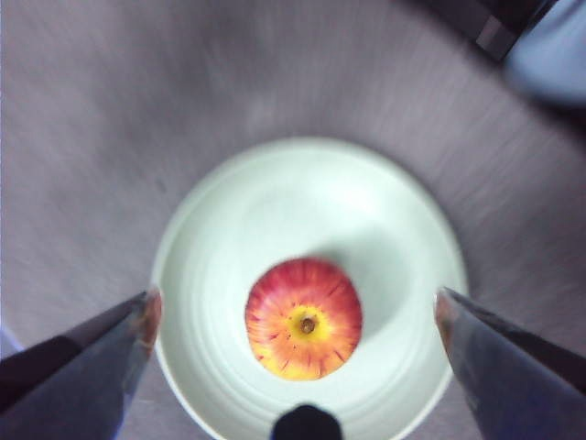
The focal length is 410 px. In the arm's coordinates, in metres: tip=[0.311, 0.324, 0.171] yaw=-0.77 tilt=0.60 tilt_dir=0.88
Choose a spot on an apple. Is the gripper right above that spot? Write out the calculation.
Apple: pixel (304, 318)
Where the gripper would land: (307, 303)
Gap right in the picture ≈ -0.002 m
Gap up in the picture ≈ -0.008 m
Picture right, in the arm's axes = (cos(yaw), sin(yaw)) = (cos(-0.77), sin(-0.77)) = (0.718, -0.696)
Picture up, in the arm's axes = (-sin(yaw), cos(yaw)) = (0.696, 0.718)
Move = gap right × picture right + gap up × picture up = -0.002 × (0.718, -0.696) + (-0.008) × (0.696, 0.718) = (-0.007, -0.004) m
New position = tip + move = (0.311, 0.324) + (-0.007, -0.004) = (0.304, 0.320) m
Length of the move = √((-0.007)² + (-0.004)²) = 0.008 m
Lined up (within 0.02 m)? 0.008 < 0.02, so yes
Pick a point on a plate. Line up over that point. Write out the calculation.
Plate: pixel (275, 212)
Where the gripper would land: (307, 303)
Gap right in the picture ≈ -0.024 m
Gap up in the picture ≈ 0.063 m
Picture right, in the arm's axes = (cos(yaw), sin(yaw)) = (cos(-0.77), sin(-0.77)) = (0.718, -0.696)
Picture up, in the arm's axes = (-sin(yaw), cos(yaw)) = (0.696, 0.718)
Move = gap right × picture right + gap up × picture up = -0.024 × (0.718, -0.696) + 0.063 × (0.696, 0.718) = (0.027, 0.062) m
New position = tip + move = (0.311, 0.324) + (0.027, 0.062) = (0.338, 0.386) m
Length of the move = √(0.027² + 0.062²) = 0.068 m
Lined up before the move (within 0.02 m)? 0.068 ≥ 0.02, so no
